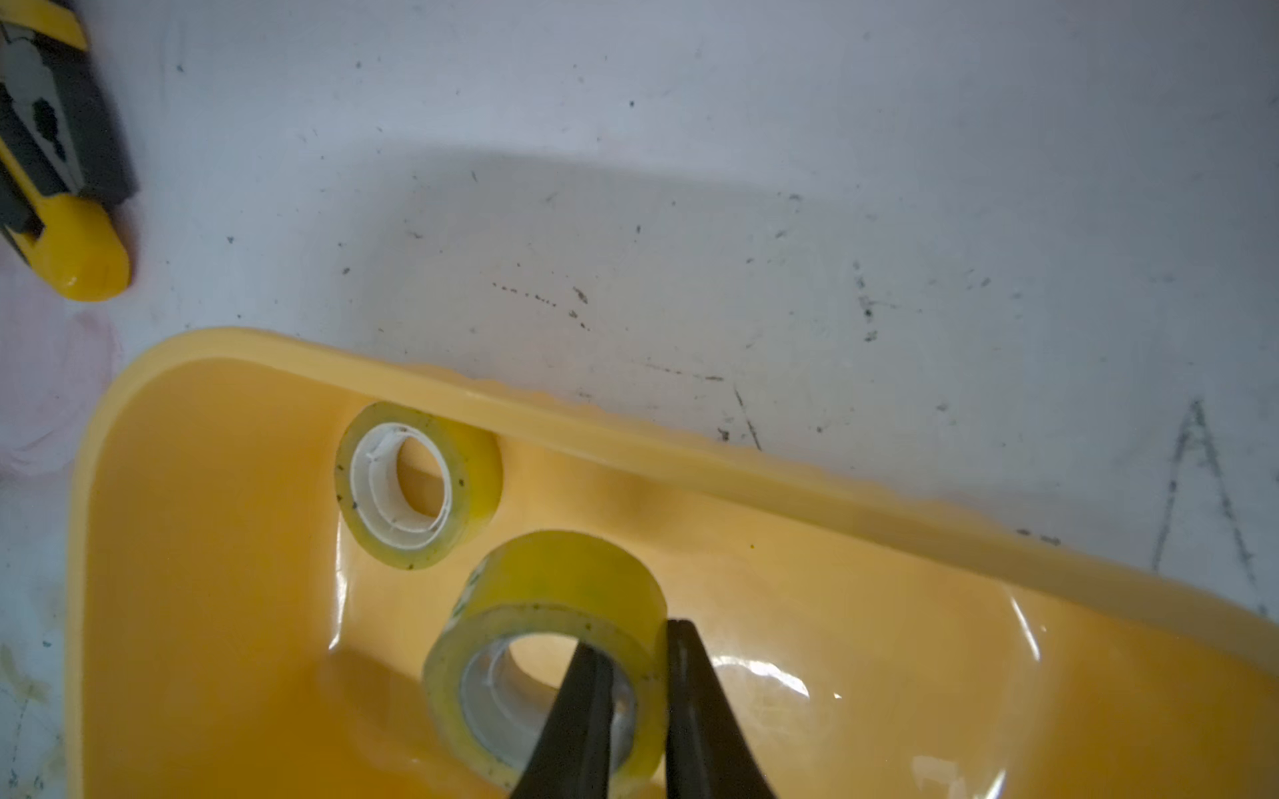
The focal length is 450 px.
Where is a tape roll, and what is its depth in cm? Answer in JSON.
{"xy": [406, 536], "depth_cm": 14.0}
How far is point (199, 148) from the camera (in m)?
0.165
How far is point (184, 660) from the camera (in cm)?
12.5
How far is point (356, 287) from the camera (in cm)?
15.6
